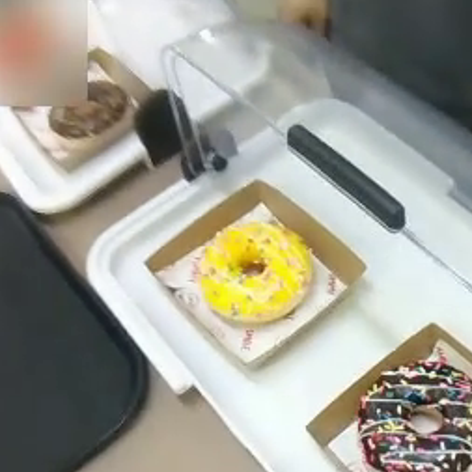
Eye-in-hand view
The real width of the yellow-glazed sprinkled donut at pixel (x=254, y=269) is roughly 9 centimeters.
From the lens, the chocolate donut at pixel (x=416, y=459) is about 44 centimeters away.
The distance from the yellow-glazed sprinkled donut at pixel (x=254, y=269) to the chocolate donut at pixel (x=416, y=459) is 21 centimeters.
